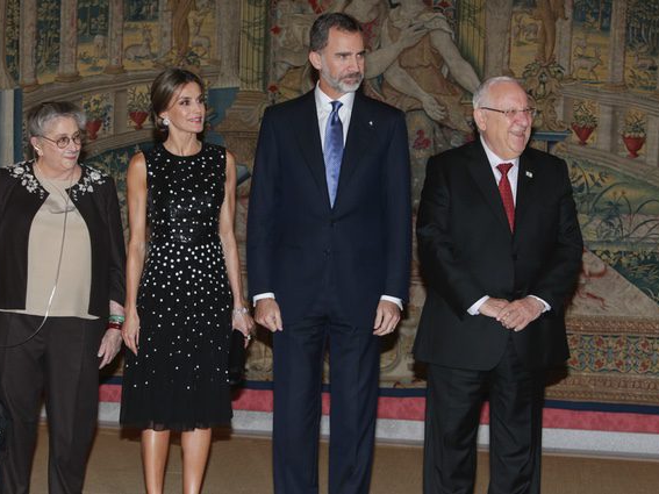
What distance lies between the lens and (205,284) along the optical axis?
411cm

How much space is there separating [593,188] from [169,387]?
2.88 m

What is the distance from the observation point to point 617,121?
5897 millimetres

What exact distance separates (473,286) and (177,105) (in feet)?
4.27

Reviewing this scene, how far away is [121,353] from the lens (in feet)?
21.3

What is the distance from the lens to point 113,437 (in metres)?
6.04

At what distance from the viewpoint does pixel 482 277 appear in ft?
12.9

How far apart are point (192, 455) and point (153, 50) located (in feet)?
9.60

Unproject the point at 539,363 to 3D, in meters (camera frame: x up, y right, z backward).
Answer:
(-0.42, 0.77, -3.94)

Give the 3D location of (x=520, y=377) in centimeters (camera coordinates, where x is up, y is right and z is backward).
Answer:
(-47, 69, -392)

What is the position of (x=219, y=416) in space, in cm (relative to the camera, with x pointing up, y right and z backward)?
(-66, -43, -416)

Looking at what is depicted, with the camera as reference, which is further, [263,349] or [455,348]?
[263,349]

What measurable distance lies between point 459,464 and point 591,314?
2240mm

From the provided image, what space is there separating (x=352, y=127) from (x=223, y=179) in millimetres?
585

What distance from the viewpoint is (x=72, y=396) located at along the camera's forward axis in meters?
4.02

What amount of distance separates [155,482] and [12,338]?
79 cm

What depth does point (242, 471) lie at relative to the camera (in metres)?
5.41

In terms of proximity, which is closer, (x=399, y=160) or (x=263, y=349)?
(x=399, y=160)

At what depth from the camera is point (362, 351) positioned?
3879 mm

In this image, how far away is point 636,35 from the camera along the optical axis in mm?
5865
